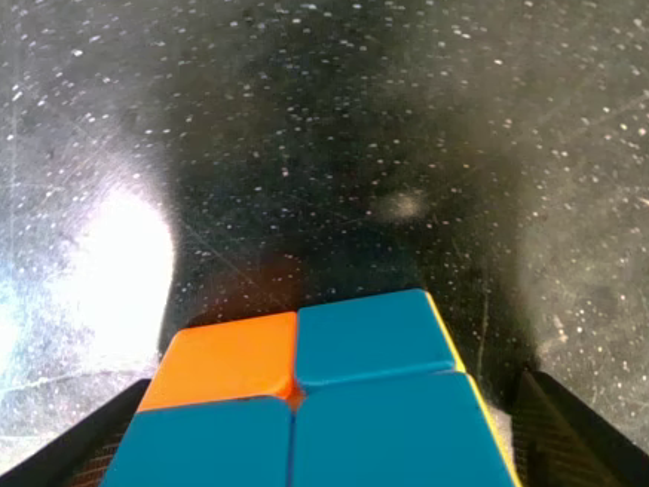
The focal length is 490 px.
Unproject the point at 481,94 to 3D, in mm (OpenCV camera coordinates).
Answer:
(27, -25, 83)

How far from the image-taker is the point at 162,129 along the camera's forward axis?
8.5cm

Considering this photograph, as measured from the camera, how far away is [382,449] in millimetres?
62

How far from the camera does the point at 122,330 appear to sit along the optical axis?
0.324ft

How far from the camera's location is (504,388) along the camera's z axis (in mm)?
104

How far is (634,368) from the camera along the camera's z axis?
4.05 inches

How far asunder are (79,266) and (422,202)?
0.221ft

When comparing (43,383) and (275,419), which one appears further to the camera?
(43,383)

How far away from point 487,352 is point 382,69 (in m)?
0.060

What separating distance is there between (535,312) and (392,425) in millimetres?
48

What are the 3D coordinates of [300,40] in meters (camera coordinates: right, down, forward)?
(-0.004, -0.033, 0.080)

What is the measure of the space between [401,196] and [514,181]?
0.80 inches

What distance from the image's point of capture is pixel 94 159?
86mm

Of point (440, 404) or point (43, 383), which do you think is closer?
point (440, 404)

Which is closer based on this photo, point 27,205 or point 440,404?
point 440,404

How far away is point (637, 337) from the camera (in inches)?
3.95

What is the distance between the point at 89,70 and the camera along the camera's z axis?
0.081 metres
